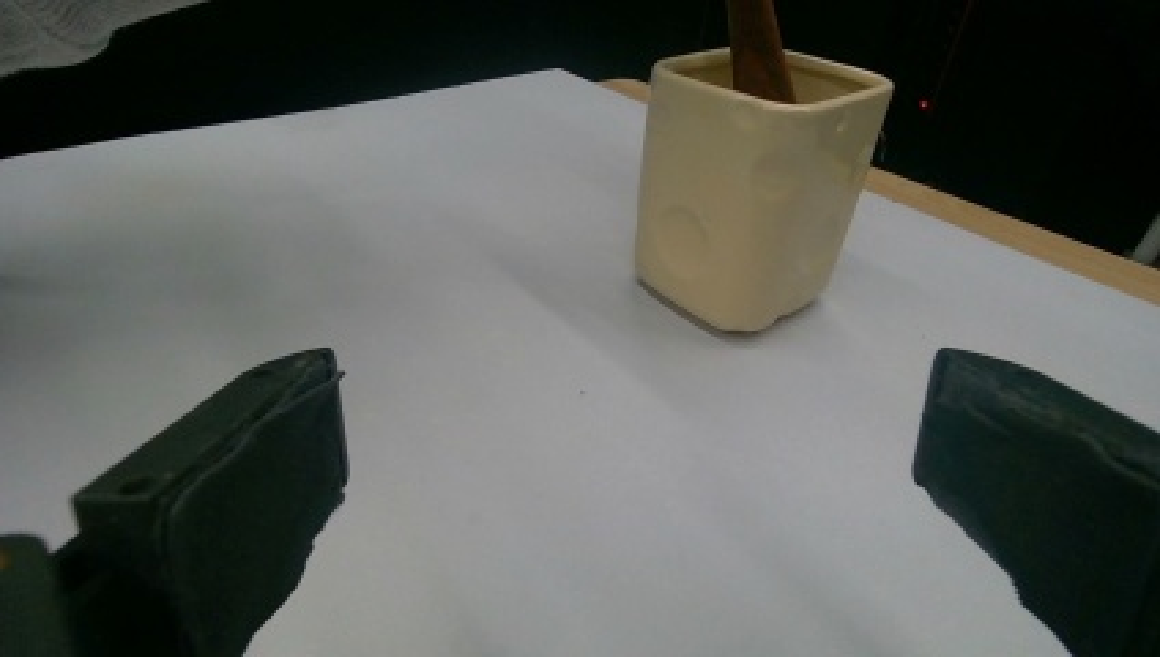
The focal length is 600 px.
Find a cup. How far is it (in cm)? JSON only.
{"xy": [745, 192], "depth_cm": 23.4}
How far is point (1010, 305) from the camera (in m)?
0.31
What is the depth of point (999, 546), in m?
0.07
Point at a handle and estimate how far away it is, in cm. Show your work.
Location: (759, 42)
Endpoints: (730, 55), (782, 49)
Apparent size = sqrt((782 - 730)^2 + (55 - 49)^2) = 52 px
Physical size: about 2.1 cm
Depth = focal length * physical size / apparent size = 600 * 2.1 / 52 = 24.2 cm
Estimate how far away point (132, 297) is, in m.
0.29
